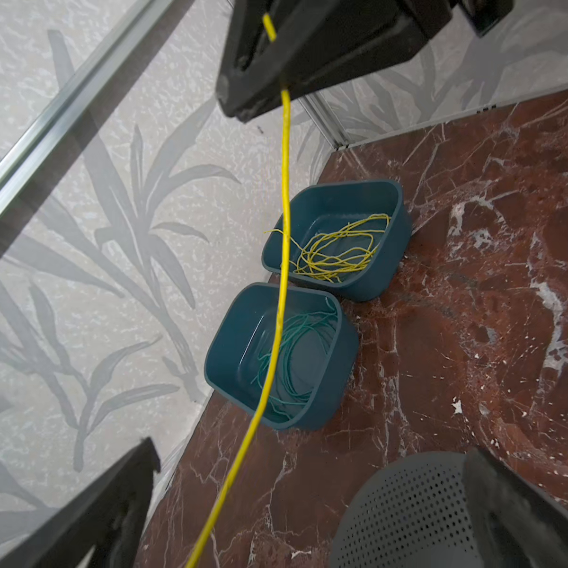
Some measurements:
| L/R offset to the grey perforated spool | 7.4 cm to the right |
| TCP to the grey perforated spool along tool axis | 7.5 cm |
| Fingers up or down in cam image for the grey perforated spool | down |
